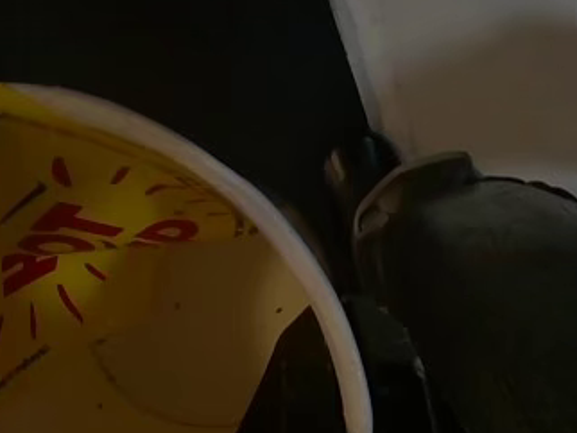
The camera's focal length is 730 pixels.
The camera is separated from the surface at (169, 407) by 15 cm.
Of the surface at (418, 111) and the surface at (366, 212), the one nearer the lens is the surface at (366, 212).
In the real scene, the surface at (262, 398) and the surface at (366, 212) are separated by 27 cm, point to point.
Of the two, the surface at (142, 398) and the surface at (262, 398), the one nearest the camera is the surface at (262, 398).
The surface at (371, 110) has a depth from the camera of 60 cm.
